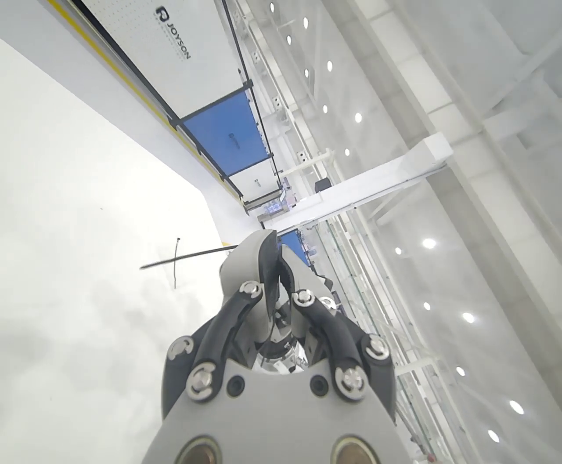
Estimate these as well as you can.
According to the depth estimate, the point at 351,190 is 3.0 meters from the camera.
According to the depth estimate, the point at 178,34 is 1.3 meters from the camera.
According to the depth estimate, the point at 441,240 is 3.0 meters from the camera.
